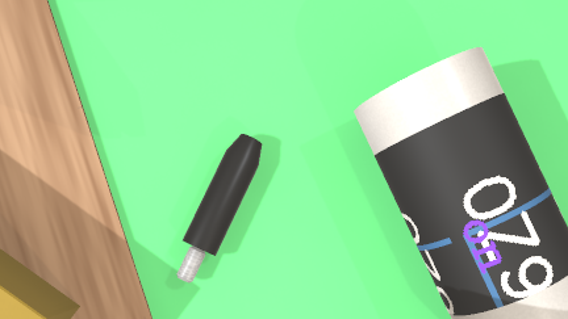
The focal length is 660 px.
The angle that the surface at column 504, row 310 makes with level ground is 35 degrees.
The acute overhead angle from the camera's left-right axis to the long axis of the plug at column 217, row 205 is 65 degrees.
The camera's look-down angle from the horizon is 80 degrees.
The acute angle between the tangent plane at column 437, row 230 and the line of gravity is 32 degrees.
